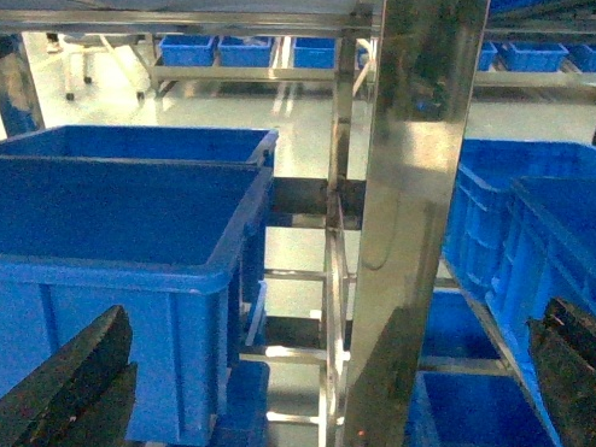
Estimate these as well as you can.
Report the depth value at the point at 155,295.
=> 35.5 centimetres
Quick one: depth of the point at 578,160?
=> 98.4 centimetres
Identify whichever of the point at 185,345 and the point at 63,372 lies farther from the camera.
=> The point at 185,345
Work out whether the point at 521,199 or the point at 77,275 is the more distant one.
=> The point at 521,199
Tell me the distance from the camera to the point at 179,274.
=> 33.9 centimetres
